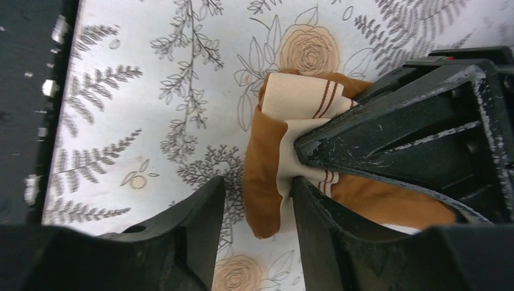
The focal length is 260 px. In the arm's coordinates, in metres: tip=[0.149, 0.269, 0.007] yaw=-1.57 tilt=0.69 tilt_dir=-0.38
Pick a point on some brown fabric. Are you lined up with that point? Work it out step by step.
Brown fabric: at (393, 205)
Where the gripper would land, going straight down: (258, 180)
Gap right in the image ≈ 0.093 m
Gap up in the image ≈ -0.027 m
Image right, in the arm's axes = (cos(yaw), sin(yaw)) = (cos(-1.57), sin(-1.57)) = (0.001, -1.000)
Image up, in the arm's axes = (-sin(yaw), cos(yaw)) = (1.000, 0.001)
Move = gap right × image right + gap up × image up = 0.093 × (0.001, -1.000) + (-0.027) × (1.000, 0.001) = (-0.027, -0.093) m
Target = tip + move = (0.149, 0.269) + (-0.027, -0.093) = (0.122, 0.176) m
Length of the move = √((-0.027)² + (-0.093)²) = 0.097 m
Lined up (within 0.02 m)? 0.097 ≥ 0.02, so no
